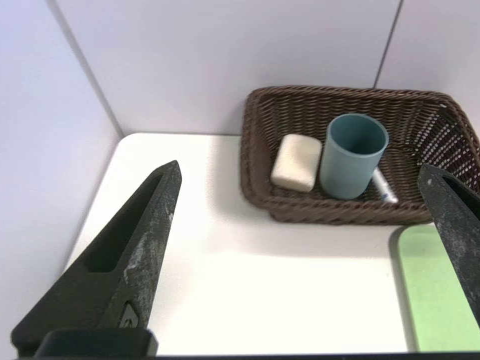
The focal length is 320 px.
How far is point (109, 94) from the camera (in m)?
0.490
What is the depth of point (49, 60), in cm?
36.6
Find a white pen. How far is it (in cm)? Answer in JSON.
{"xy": [383, 185], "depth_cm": 48.5}
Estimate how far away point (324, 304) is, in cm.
38.7
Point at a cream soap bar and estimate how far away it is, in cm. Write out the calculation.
Location: (297, 161)
Edges: (276, 157), (317, 167)
Size in pixels = √((317 - 276)² + (167 - 157)²) = 42 px
True size ≈ 6.1 cm
Depth = focal length × true size / size in pixels = 320 × 6.1 / 42 = 46.5 cm
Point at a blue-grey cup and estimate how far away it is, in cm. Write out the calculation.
Location: (352, 155)
Edges: (324, 145), (375, 167)
Size in pixels = √((375 - 324)² + (167 - 145)²) = 56 px
True size ≈ 7.2 cm
Depth = focal length × true size / size in pixels = 320 × 7.2 / 56 = 41.1 cm
